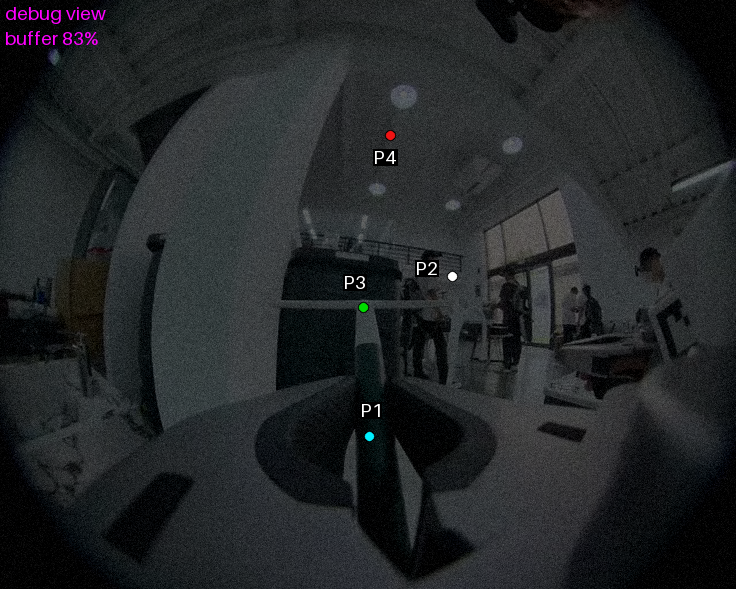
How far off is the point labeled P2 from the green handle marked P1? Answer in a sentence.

The distance from the green handle marked P1 to the point labeled P2 is 23.7 ft.

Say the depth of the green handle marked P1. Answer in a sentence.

Judging by eye, the green handle marked P1 is 0.3 ft from the camera.

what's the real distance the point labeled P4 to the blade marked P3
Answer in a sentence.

Between the point labeled P4 and the blade marked P3, the distance is 18.5 ft.

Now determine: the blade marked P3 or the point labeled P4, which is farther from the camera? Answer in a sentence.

Of the blade marked P3 and the point labeled P4, the more distant from the viewpoint is the point labeled P4.

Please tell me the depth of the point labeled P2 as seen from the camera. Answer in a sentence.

The distance from the camera to the point labeled P2 comes out to 21.3 ft.

